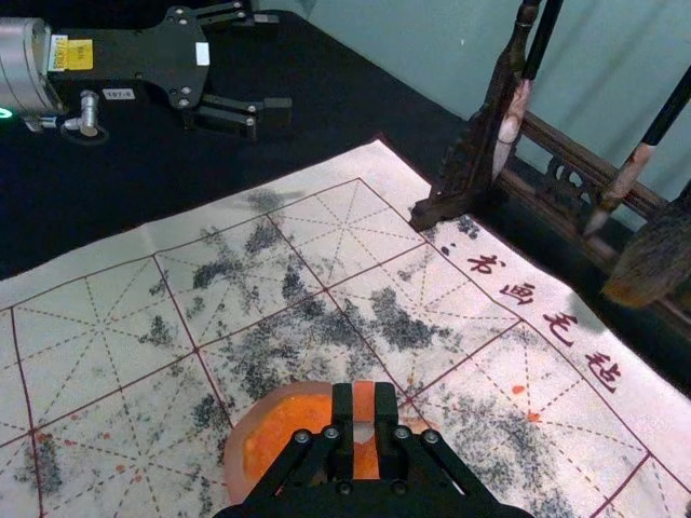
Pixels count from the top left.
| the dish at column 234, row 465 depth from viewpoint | 21.9 centimeters |
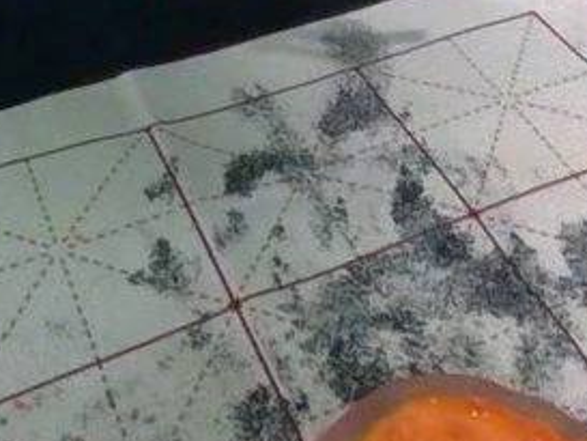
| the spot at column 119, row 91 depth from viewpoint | 37.7 centimeters |
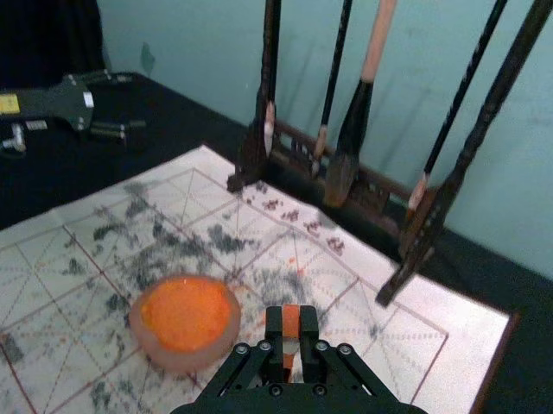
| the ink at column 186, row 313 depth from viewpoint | 31.4 centimeters |
